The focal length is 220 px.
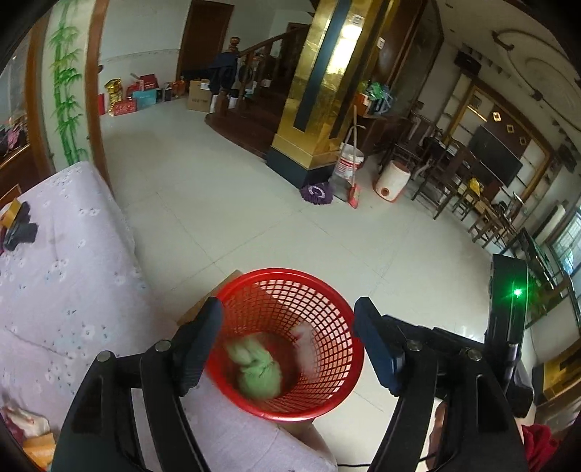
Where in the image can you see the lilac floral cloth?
(55, 283)

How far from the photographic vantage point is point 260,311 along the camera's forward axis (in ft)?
1.163

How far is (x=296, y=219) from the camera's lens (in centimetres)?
162.5

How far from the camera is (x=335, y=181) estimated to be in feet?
6.775

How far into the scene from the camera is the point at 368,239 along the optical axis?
1.704 m

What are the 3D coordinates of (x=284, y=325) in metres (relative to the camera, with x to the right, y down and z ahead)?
(-0.008, 0.151, 0.386)

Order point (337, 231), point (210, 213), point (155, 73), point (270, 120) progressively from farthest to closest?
1. point (155, 73)
2. point (270, 120)
3. point (337, 231)
4. point (210, 213)

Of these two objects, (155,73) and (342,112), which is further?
(155,73)

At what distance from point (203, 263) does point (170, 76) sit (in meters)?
4.000

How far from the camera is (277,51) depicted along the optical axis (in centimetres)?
229.8

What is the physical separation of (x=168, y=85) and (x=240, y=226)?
3.511 m

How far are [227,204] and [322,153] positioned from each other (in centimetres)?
89.5

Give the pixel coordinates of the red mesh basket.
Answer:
[291, 283]

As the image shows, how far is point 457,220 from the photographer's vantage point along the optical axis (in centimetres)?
263.2

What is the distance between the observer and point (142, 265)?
3.427ft

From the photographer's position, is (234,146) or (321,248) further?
(234,146)

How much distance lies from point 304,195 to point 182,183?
3.292 ft

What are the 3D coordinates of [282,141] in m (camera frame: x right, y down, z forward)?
(-0.056, -0.862, 1.789)

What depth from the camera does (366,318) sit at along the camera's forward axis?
0.091 meters
